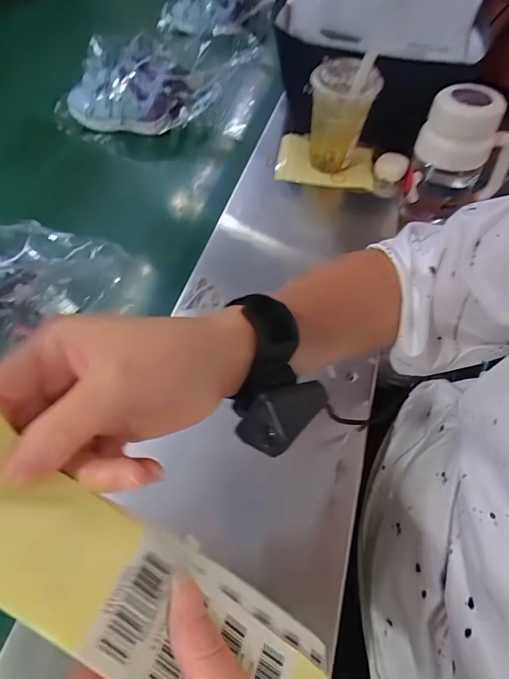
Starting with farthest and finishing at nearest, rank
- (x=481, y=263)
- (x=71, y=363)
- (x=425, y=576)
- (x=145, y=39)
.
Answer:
(x=145, y=39)
(x=425, y=576)
(x=481, y=263)
(x=71, y=363)

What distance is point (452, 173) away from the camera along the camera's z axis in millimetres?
574

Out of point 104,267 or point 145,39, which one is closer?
point 104,267

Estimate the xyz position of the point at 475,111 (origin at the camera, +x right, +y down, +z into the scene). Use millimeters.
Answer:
(274, -283, 509)

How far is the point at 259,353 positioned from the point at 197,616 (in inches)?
5.30

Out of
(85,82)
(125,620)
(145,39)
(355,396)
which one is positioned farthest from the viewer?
(85,82)

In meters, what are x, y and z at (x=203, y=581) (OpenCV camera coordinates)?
(-0.024, 0.115, 0.195)

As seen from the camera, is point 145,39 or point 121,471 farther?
point 145,39

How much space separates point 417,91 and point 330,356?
0.45 meters

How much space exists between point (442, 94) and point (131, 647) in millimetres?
652

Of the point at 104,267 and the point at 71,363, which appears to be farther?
the point at 104,267

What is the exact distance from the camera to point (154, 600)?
0.17 meters

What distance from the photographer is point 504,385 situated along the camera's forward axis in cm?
29.0

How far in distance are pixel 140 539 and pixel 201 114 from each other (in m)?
0.68

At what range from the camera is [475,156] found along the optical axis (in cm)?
55.0

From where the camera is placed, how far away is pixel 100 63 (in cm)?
66.3

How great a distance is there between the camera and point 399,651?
352 millimetres

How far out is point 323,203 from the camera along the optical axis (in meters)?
0.70

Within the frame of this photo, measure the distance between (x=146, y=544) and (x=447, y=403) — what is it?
385 mm

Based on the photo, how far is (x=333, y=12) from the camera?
0.63 metres

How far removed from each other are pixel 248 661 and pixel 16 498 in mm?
130

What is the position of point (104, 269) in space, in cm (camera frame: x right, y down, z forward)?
(-17.4, -8.1, 47.5)

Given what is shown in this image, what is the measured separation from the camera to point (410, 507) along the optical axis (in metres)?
0.37
